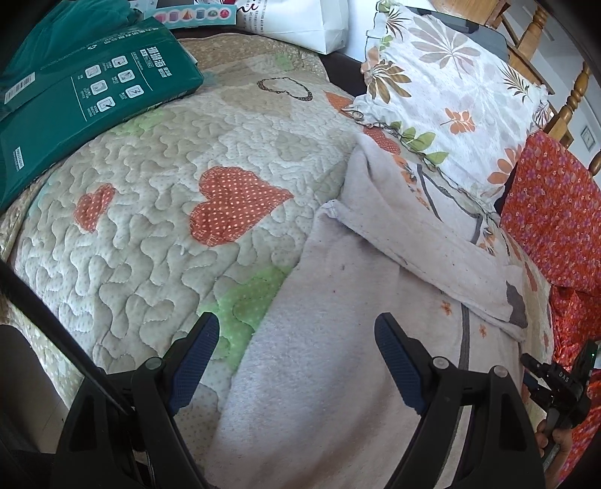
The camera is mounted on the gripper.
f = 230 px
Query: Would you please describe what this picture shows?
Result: A pale, partly folded cloth lies on a quilted cover with heart shapes, with a leaf-patterned pillow, a red patterned fabric and a green package around it, and dark gripper jaws in the foreground.
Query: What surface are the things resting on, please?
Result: A bed with a quilted cover.
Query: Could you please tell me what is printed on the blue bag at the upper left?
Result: The bag at the upper left is actually green, and it has white text and small white icons printed on it.
Query: How far away does the spot at column 252, row 292 sit from the point where this was shot?
Result: 0.152 m
